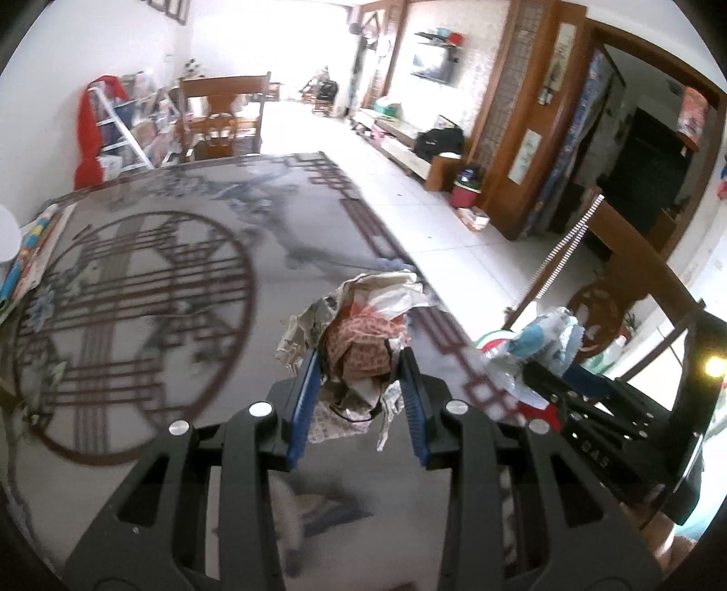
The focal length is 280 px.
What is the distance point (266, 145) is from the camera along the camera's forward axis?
275.5 cm

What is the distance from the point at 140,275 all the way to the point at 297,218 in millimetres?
272

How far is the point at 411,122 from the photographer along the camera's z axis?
10.108 feet

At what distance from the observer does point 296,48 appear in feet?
11.367

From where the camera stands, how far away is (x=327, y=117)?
418.2 cm

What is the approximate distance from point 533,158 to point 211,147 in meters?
2.256

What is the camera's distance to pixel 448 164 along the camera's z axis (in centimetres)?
241.7

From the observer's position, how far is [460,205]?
7.687ft

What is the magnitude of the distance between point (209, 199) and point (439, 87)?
3170 mm

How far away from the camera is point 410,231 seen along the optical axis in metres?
1.968

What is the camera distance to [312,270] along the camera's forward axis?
1.230 feet

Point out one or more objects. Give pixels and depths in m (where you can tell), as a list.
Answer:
- patterned glass table (159, 294)
- colourful booklet (28, 252)
- small red bucket (465, 191): 2.258 m
- crumpled silver-blue snack wrapper (545, 332): 0.166 m

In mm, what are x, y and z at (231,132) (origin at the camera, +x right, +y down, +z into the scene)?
(-568, -663, 995)

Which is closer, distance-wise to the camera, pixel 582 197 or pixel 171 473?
pixel 171 473

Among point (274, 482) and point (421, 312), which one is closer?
point (274, 482)

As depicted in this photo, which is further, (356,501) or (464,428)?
(356,501)

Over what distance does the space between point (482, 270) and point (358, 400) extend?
191.3 centimetres

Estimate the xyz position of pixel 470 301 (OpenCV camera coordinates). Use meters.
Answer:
(0.644, 0.093, 1.567)
